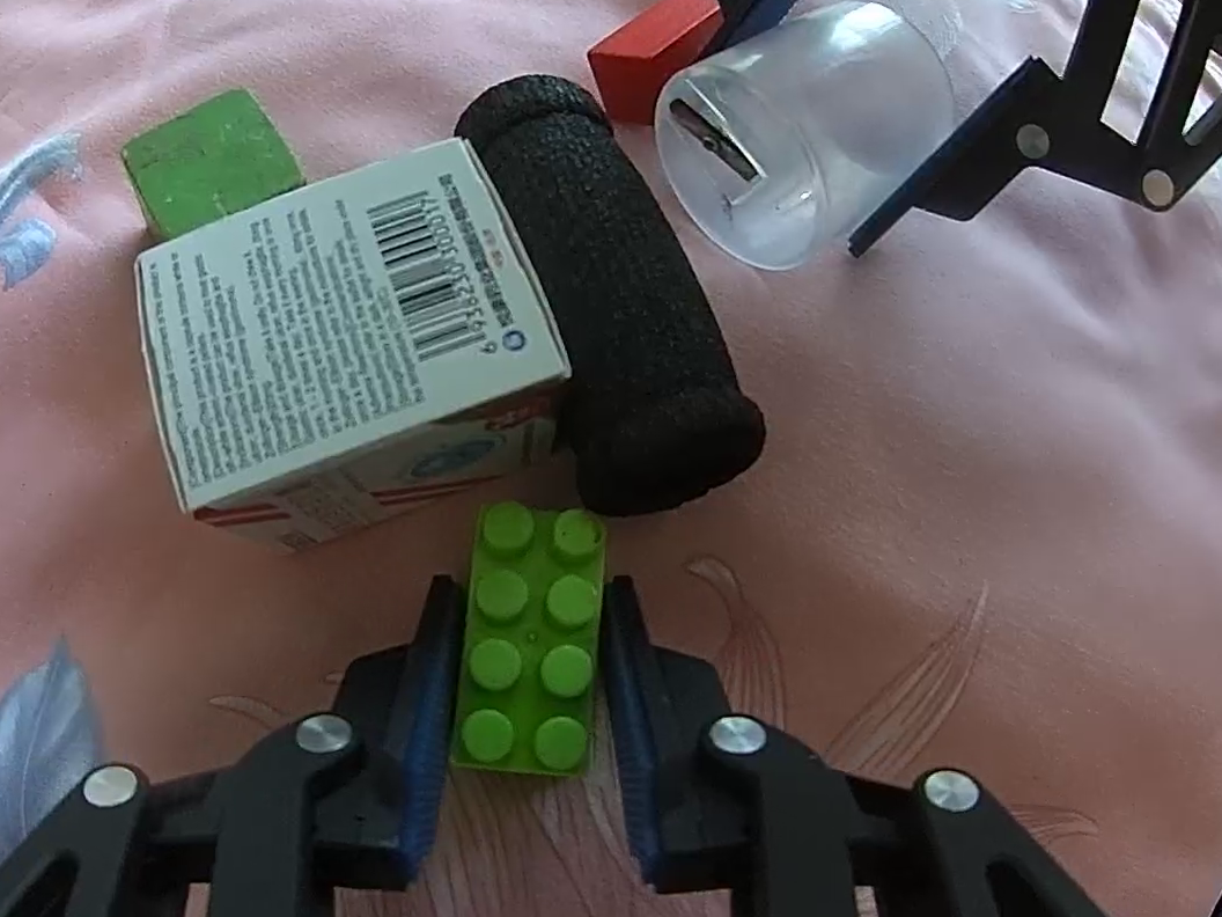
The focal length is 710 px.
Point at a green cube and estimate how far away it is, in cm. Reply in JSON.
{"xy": [212, 156], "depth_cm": 11.7}
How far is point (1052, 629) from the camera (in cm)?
11.2
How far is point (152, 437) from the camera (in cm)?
12.2
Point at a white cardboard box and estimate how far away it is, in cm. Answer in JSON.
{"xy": [345, 305], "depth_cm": 9.1}
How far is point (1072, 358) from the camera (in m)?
0.138
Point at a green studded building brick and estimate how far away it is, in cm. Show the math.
Pixel: (530, 643)
Opposite edges: (465, 634), (597, 647)
Span in pixels = sqrt((597 - 465)^2 + (647 - 634)^2) = 133 px
True span: about 1.9 cm
Depth = focal length * true span / span in pixels = 710 * 1.9 / 133 = 10.1 cm
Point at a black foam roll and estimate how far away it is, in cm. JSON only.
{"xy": [611, 294], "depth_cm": 10.6}
